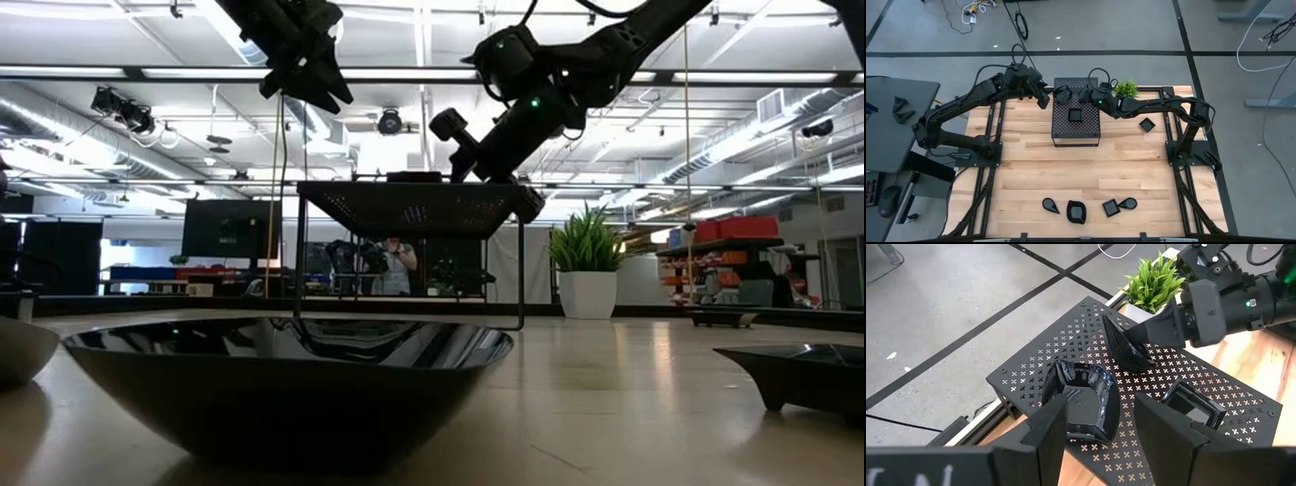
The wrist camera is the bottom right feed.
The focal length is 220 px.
Measured from the camera, the rounded mini plate at x=1081, y=395 is 10.2 inches away.
With respect to the gripper tips, the lateral displacement of the rounded mini plate at x=1081, y=395 is 0.5 inches left.
